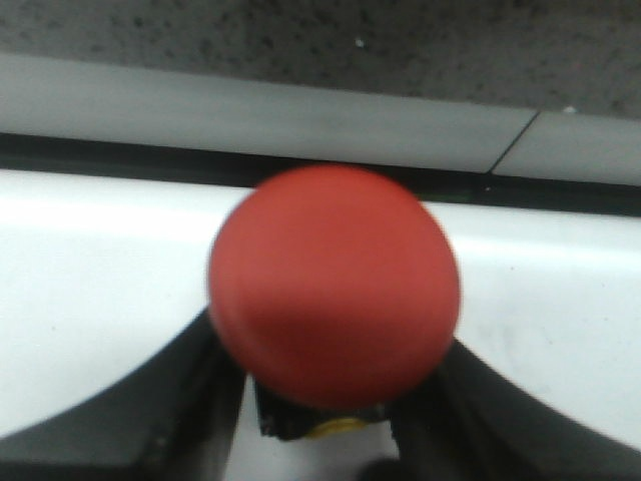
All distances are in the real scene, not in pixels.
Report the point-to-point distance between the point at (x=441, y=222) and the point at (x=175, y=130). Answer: 9.2 centimeters.
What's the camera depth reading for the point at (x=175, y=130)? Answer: 15.2 centimeters.
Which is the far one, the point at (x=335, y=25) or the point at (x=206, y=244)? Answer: The point at (x=206, y=244).
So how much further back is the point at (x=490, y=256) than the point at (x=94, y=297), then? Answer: 2.1 centimeters.
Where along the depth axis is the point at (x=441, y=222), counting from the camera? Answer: 16.8 centimeters.
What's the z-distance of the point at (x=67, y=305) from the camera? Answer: 14.1 centimeters.
